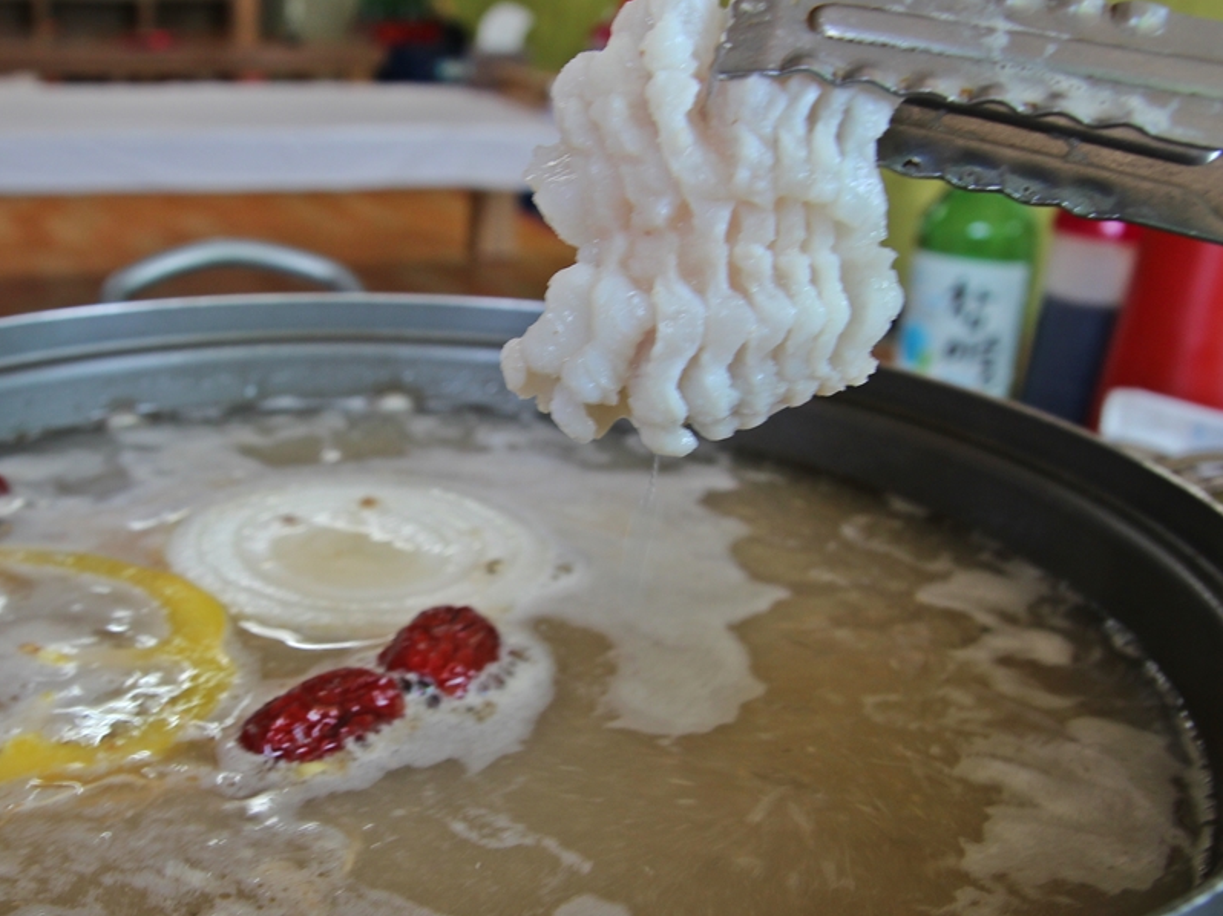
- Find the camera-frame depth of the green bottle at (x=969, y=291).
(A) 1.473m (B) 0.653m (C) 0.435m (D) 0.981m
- (D) 0.981m
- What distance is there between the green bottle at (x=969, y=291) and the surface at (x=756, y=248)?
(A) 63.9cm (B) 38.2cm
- (B) 38.2cm
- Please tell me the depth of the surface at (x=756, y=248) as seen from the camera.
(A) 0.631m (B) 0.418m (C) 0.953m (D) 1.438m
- (A) 0.631m
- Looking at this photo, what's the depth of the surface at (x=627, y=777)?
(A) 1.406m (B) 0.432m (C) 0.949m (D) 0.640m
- (D) 0.640m
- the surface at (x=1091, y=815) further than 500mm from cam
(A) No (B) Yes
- (B) Yes
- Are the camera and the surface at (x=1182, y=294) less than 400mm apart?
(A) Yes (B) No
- (B) No
